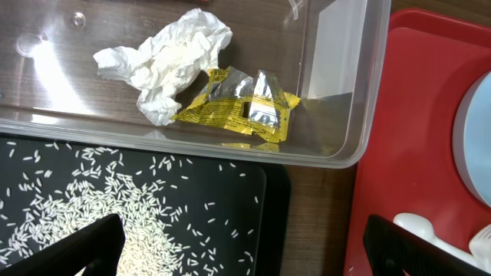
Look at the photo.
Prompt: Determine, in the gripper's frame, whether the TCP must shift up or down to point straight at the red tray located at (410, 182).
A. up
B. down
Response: B. down

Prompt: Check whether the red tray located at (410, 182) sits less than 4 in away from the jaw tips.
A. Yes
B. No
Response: B. No

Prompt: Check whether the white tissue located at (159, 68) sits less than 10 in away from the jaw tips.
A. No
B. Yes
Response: B. Yes

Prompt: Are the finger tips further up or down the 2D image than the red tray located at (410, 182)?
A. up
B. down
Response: B. down

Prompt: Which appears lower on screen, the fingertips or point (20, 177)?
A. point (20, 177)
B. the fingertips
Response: B. the fingertips

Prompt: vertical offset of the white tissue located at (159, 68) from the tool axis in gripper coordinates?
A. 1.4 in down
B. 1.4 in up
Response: B. 1.4 in up

